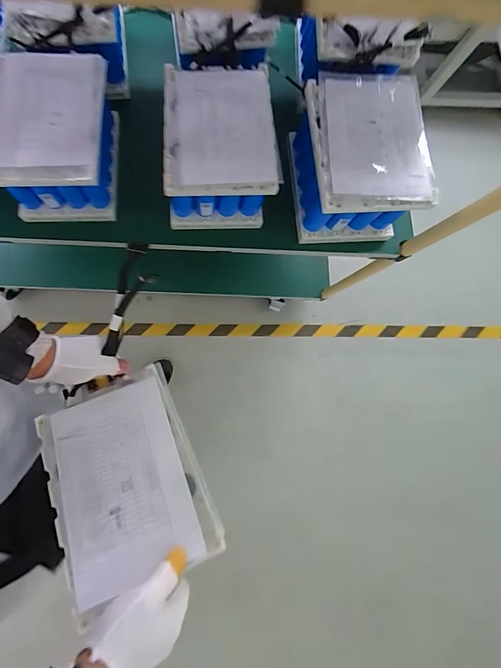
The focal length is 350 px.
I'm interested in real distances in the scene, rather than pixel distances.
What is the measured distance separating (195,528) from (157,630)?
91 mm

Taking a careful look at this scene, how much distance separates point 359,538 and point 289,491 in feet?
0.807

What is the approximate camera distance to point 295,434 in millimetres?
1522

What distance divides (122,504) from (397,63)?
0.842 m

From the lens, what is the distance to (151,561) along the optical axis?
0.444 m

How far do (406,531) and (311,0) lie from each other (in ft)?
4.939

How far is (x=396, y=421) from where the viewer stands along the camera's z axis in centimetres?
151.2

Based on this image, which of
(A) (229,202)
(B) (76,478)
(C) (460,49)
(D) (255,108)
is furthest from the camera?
(C) (460,49)

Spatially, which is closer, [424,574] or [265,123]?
[265,123]

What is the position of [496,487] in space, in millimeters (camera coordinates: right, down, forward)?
(794, 466, 1432)

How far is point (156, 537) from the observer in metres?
0.454

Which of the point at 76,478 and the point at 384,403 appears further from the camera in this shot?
the point at 384,403

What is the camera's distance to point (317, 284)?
43.90 inches

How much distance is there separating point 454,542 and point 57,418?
131.7cm

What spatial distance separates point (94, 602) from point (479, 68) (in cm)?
224.8

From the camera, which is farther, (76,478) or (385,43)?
(385,43)

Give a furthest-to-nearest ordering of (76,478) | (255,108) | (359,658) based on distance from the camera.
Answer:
(359,658), (255,108), (76,478)

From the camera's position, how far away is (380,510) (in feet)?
4.623

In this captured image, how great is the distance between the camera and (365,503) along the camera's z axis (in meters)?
1.420

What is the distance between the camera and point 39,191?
51.7 cm

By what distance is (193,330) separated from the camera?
1.264 metres

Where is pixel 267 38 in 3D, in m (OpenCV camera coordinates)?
(0.032, -0.545, 0.559)

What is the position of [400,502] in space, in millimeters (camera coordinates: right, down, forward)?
(475, 518, 1396)
